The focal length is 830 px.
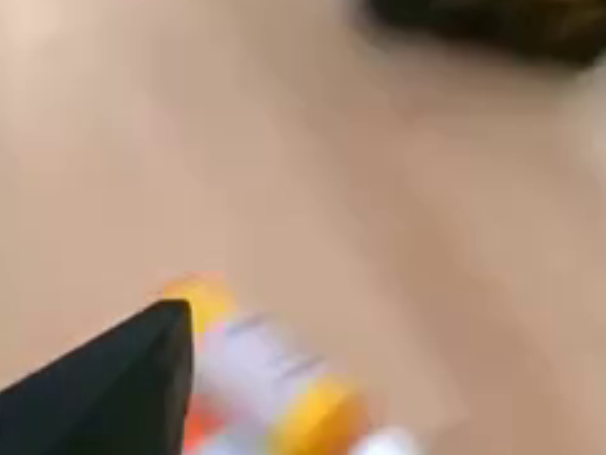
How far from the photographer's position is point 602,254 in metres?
0.359

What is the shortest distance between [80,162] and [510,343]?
0.615ft

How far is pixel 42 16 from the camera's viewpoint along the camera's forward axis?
0.392 metres

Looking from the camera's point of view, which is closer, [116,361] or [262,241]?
[116,361]

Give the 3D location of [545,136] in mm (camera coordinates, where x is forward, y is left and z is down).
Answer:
(400, -119, -45)

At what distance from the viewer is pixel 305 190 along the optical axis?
355 mm

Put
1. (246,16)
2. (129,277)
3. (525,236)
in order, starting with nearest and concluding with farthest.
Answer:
(129,277) → (525,236) → (246,16)

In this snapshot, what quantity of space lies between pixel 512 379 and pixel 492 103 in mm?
153

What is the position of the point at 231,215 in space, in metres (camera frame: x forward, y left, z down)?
(0.340, 0.028, -0.005)

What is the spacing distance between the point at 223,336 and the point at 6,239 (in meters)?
0.101

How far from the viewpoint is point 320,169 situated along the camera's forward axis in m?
0.363

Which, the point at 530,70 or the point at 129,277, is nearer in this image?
the point at 129,277

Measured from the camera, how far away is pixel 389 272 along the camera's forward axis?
335 millimetres

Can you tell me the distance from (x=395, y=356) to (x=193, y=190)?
0.107 m

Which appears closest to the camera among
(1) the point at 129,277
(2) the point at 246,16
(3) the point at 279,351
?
(3) the point at 279,351

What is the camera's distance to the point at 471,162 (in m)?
0.381

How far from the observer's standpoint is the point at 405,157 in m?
0.376

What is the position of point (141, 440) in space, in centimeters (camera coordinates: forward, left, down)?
(8.7, 1.6, 2.2)

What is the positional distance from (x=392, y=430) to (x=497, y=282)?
0.273 feet

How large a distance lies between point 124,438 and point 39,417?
12 millimetres

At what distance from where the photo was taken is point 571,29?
412 mm

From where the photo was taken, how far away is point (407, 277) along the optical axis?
335mm

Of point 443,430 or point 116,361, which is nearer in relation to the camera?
point 116,361
